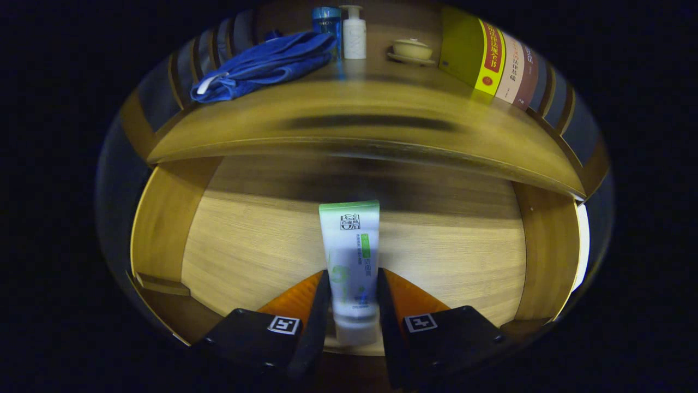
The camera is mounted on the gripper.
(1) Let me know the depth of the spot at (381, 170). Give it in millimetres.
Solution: Roughly 246 millimetres from the viewpoint.
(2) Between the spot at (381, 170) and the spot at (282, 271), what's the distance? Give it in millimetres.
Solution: The distance is about 199 millimetres.
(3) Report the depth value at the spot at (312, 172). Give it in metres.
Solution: Roughly 0.250 metres from the viewpoint.
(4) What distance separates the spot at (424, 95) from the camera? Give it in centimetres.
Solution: Approximately 13.0 centimetres.
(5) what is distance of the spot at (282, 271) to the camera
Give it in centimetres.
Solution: About 18.4 centimetres.
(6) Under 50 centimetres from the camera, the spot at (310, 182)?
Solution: Yes
